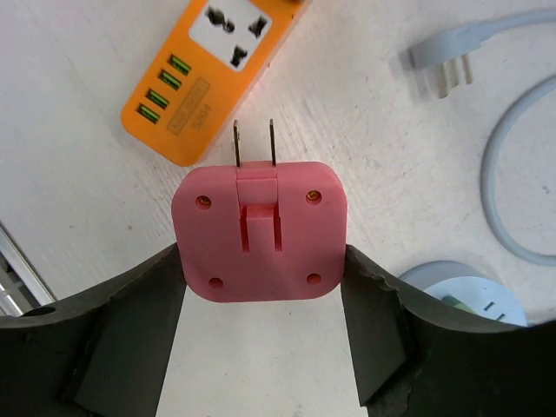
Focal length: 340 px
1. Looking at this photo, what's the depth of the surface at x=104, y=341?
Depth: 77 millimeters.
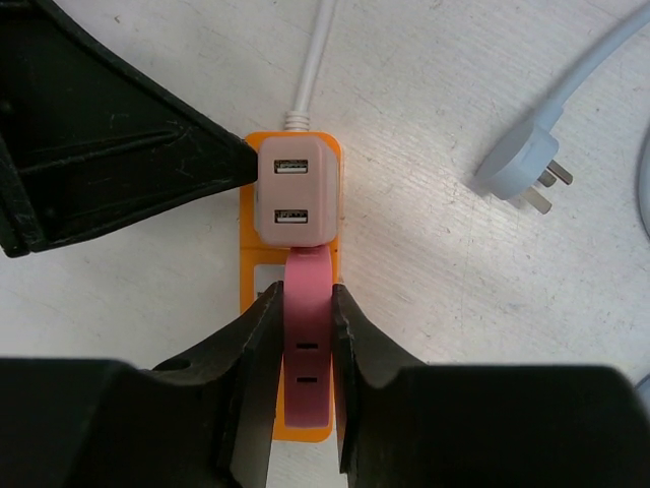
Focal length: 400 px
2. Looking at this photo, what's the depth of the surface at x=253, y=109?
Depth: 215 millimeters.
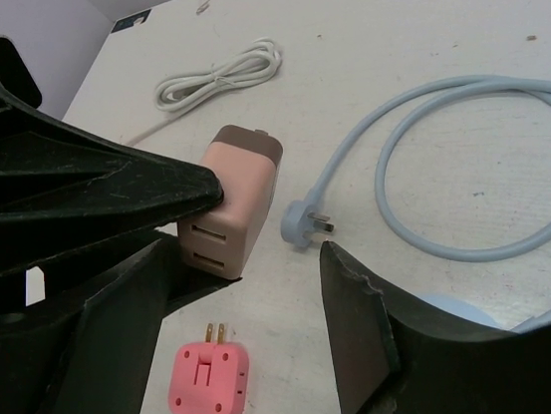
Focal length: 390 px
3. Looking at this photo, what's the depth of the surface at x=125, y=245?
Depth: 163 millimeters.
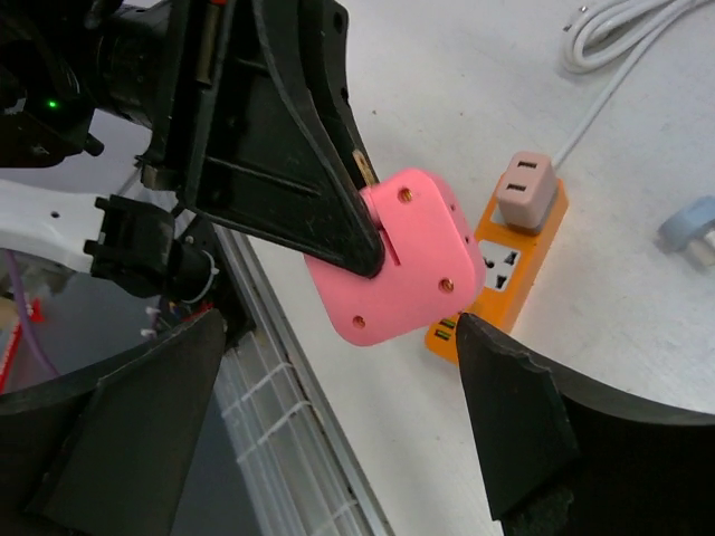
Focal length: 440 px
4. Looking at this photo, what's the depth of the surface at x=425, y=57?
Depth: 478 millimeters.
